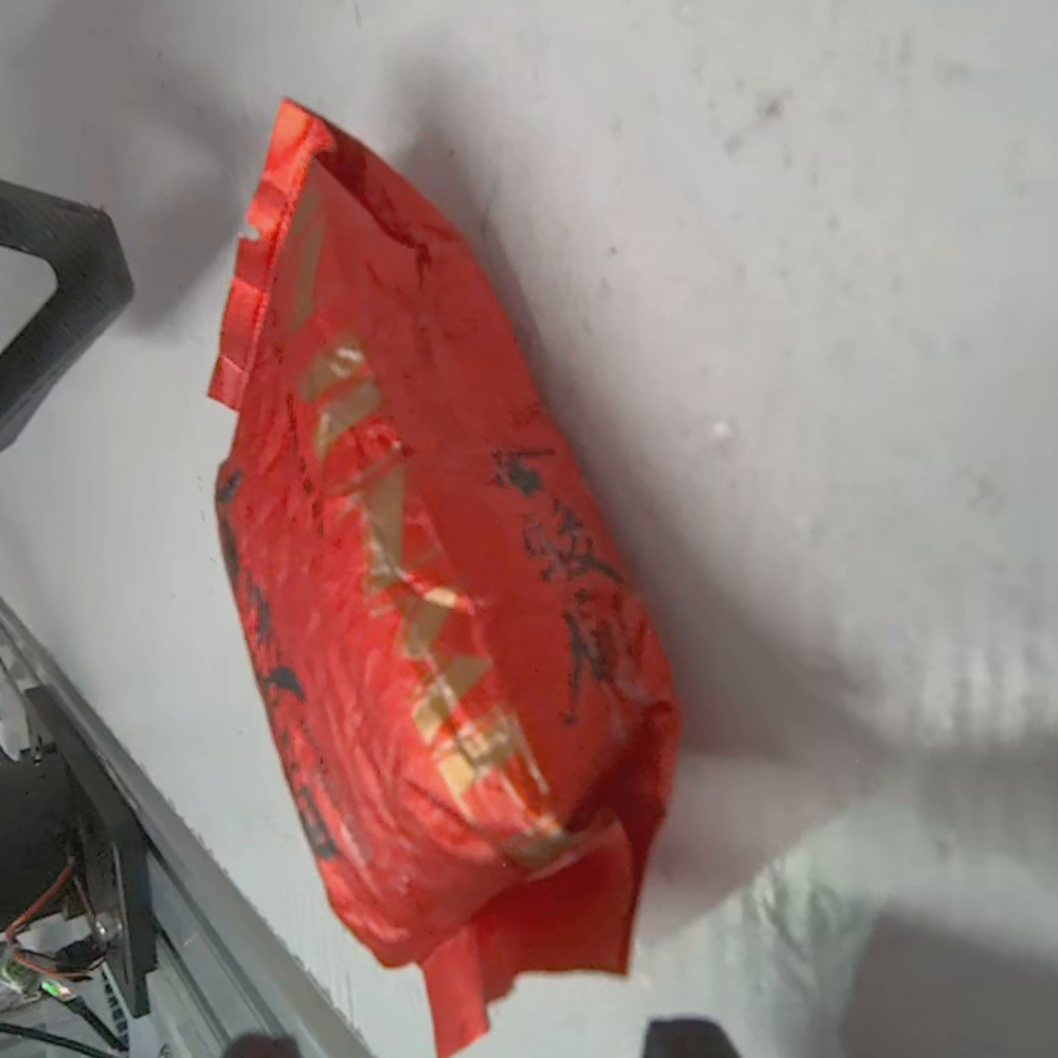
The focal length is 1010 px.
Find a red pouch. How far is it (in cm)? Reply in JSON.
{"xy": [458, 660], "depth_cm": 8.7}
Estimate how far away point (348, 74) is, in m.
0.132
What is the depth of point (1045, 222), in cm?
6.4
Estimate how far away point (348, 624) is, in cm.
9.6
